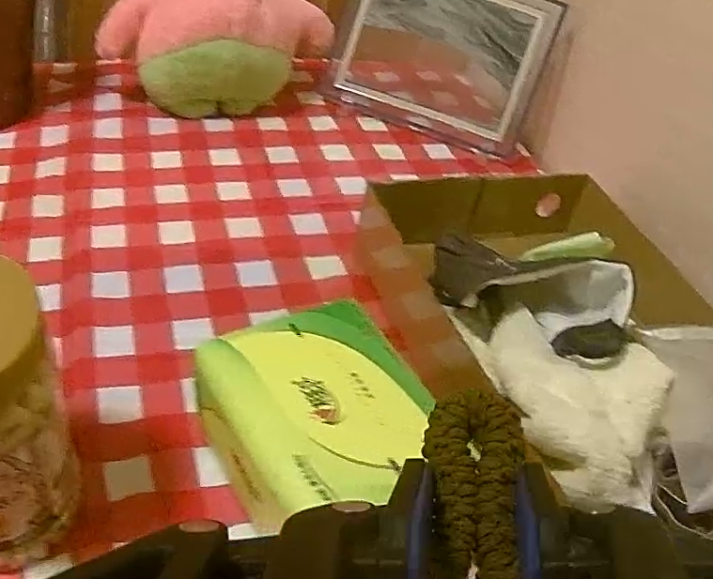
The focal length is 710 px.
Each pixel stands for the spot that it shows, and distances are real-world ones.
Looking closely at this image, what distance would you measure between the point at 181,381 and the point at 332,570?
373mm

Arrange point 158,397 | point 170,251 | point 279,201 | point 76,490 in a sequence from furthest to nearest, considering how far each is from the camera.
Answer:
1. point 279,201
2. point 170,251
3. point 158,397
4. point 76,490

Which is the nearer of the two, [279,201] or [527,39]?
[279,201]

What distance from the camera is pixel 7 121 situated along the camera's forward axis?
2.050 ft

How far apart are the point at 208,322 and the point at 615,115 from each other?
1.368 ft

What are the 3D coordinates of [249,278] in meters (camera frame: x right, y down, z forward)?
(-0.080, -0.009, 0.520)

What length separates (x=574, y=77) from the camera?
0.676m

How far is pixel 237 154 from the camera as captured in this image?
0.645 metres

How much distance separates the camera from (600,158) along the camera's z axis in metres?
0.645

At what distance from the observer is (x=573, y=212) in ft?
2.019

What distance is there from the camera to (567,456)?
1.107 feet

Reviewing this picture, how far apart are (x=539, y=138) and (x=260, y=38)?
32.3 centimetres

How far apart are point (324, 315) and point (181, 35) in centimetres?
37.6

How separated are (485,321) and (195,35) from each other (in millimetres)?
380

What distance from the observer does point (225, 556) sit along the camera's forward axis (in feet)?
0.298

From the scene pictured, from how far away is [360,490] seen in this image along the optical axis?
0.972 ft

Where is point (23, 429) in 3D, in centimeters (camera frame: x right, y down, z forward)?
(-14.9, 5.9, 28.1)

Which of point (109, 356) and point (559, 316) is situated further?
point (559, 316)

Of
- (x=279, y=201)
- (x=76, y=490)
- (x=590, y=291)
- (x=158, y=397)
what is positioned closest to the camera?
(x=76, y=490)

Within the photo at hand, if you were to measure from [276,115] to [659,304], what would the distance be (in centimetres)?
42.0

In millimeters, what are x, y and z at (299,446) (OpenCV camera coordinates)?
(-27, 70, 310)

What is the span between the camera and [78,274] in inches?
19.44

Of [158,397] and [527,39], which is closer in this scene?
[158,397]
